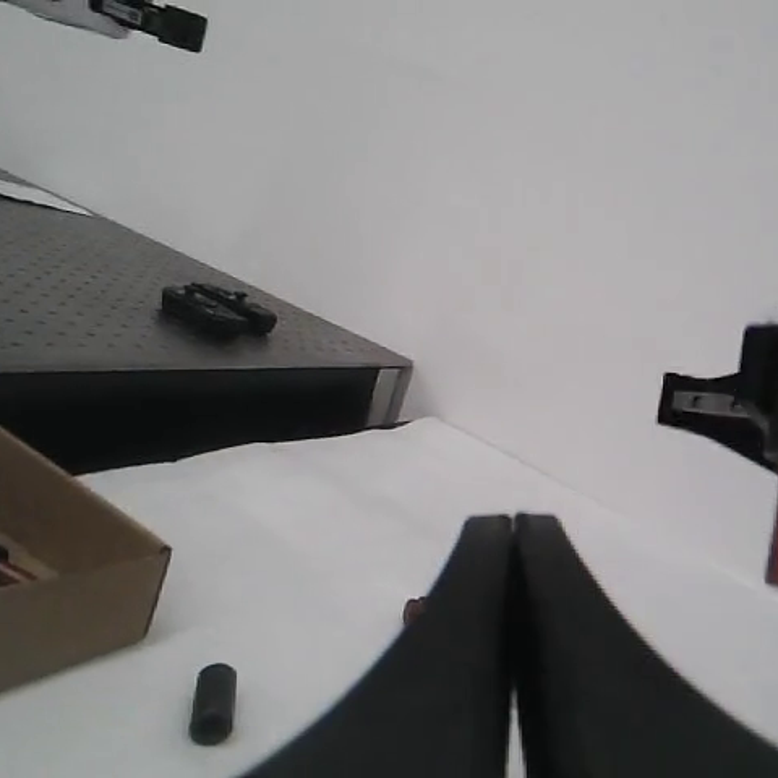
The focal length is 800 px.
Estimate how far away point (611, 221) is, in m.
0.84
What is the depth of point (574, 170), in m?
0.86
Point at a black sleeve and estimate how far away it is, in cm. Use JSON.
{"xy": [214, 704], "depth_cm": 35.4}
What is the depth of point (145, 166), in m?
1.17
